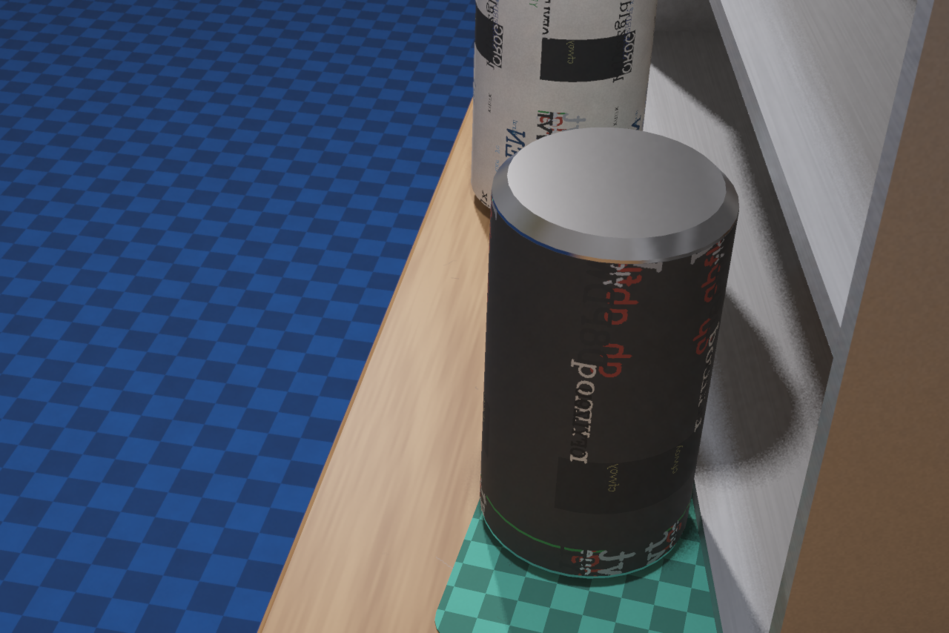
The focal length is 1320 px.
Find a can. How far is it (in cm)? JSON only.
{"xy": [600, 345], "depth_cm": 34.3}
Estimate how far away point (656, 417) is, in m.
0.36
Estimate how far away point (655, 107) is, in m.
0.64
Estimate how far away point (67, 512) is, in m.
1.57
